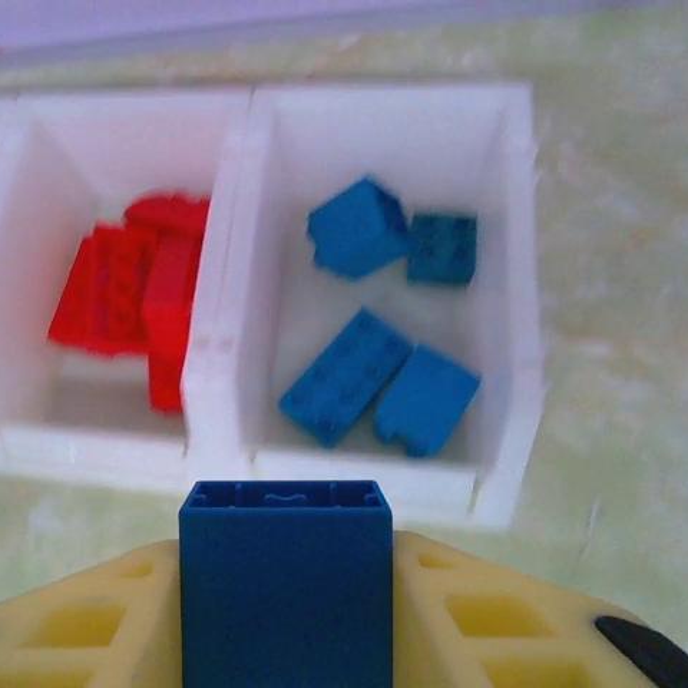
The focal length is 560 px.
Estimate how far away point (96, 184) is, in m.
0.324
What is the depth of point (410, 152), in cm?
26.9
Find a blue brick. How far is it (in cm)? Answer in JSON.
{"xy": [331, 394], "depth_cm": 26.0}
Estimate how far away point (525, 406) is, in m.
0.195
